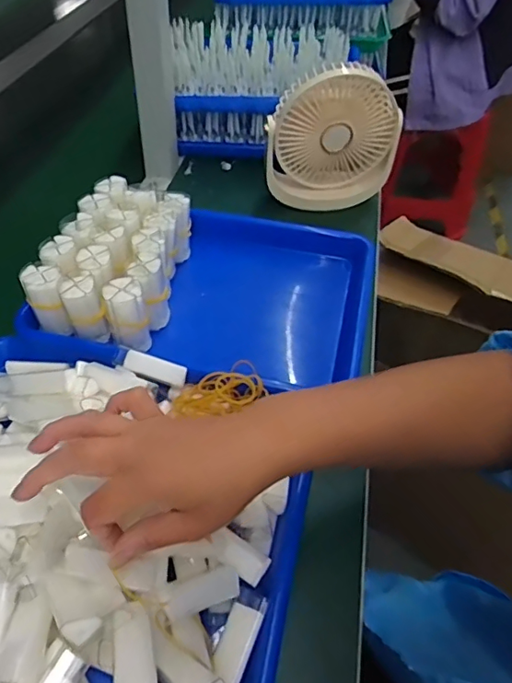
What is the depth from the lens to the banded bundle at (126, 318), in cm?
47.6
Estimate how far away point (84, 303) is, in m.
0.47
